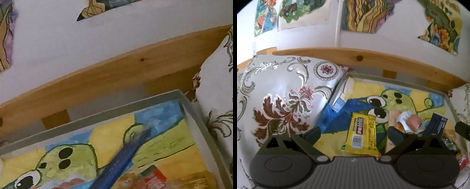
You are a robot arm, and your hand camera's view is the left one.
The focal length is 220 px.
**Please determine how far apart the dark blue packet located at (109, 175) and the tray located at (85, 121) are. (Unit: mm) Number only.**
211

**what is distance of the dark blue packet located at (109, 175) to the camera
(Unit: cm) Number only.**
12.8

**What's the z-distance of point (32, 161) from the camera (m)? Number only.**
0.325

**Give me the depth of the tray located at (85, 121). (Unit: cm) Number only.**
33.4

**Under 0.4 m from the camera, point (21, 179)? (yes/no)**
yes

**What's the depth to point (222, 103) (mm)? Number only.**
230

